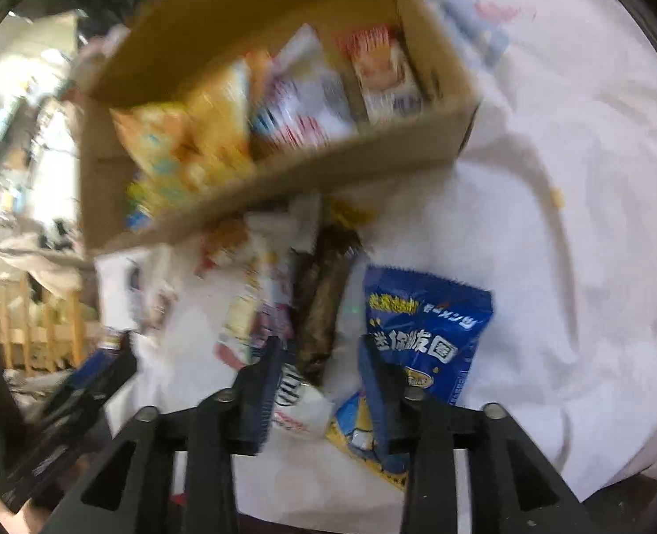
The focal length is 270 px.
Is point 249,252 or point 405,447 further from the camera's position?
point 249,252

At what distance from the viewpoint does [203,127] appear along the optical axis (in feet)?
0.367

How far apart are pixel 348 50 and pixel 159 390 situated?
1.208ft

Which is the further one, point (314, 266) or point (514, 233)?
point (314, 266)

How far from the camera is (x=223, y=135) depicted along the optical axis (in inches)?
4.56

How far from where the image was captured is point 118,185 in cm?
20.1

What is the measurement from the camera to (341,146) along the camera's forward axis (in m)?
0.086

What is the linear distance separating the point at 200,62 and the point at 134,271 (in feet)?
0.793

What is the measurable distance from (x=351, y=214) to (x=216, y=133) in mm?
89

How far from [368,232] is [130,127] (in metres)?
0.154

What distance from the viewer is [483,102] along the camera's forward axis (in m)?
0.122

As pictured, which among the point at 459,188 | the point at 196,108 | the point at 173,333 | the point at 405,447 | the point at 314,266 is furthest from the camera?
the point at 173,333

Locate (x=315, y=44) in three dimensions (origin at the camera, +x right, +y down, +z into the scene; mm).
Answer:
(-7, -141, 130)

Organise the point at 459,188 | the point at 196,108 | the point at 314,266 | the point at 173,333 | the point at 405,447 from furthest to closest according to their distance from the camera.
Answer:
the point at 173,333
the point at 314,266
the point at 459,188
the point at 196,108
the point at 405,447

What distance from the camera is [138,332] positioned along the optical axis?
0.265m

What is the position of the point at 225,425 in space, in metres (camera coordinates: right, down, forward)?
(-0.030, 0.046, 0.065)

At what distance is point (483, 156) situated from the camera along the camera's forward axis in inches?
4.87

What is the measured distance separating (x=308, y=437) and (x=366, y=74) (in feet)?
0.776

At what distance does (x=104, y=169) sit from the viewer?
0.185 m

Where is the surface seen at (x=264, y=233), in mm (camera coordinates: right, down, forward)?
(-38, -20, 159)

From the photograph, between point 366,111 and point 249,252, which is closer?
point 366,111

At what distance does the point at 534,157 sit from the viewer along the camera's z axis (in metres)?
0.104

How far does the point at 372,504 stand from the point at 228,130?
0.762 feet
